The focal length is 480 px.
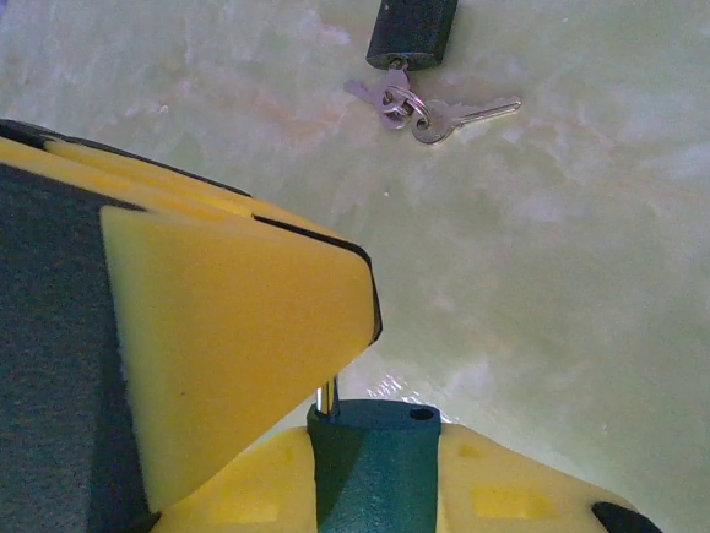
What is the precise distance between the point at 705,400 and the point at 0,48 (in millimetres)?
560

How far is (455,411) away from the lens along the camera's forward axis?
0.158 metres

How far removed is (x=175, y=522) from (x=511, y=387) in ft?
0.373

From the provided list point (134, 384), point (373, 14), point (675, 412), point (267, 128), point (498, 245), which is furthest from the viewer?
point (267, 128)

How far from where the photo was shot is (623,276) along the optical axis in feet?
0.445

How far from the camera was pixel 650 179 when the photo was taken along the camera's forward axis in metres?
0.135

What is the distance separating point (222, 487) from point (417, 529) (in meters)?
0.037

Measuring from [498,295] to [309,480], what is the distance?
0.100m

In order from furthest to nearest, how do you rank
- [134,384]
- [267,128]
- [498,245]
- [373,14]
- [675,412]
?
[267,128] > [373,14] > [498,245] > [675,412] > [134,384]

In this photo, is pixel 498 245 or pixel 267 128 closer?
pixel 498 245

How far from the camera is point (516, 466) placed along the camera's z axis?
7.4 centimetres

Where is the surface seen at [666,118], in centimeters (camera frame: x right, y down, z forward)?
(9.0, -4.3, 13.5)

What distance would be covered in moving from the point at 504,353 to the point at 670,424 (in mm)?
48

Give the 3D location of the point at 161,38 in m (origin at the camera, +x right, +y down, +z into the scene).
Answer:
(-0.116, -0.137, 0.287)

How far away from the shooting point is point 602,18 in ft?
0.486

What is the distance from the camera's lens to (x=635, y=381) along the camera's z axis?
0.427ft

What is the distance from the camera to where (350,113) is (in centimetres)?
19.9

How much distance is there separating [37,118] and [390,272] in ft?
1.110

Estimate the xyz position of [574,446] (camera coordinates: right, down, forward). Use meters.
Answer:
(0.064, 0.053, 0.137)

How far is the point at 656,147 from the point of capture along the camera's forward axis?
5.32 inches

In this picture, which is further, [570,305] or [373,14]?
[373,14]

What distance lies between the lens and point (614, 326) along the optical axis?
0.443 feet

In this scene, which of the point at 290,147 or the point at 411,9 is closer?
the point at 411,9
